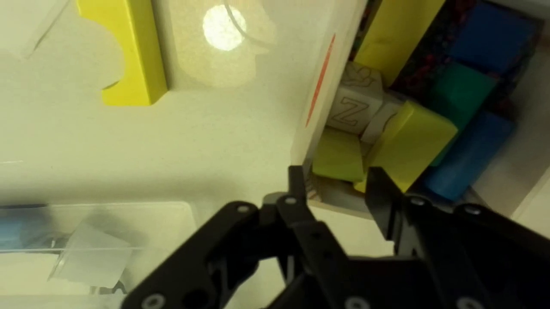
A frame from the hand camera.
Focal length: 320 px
Question: Estimate the camera's range to the long yellow block at 398,38.
Answer: 17 cm.

Question: Tell me the distance between the camera and the pale letter block at 356,103.
Answer: 17 cm.

Question: So which is further, the wall at 320,112 or the notched yellow block at 144,55?
Answer: The notched yellow block.

Question: Between the tilted yellow block at 412,141 and the surface at 73,42, what's closest to the camera?
Answer: The tilted yellow block at 412,141.

Question: What's the range from the camera to the shorter yellow block at 339,155?
Answer: 18 cm.

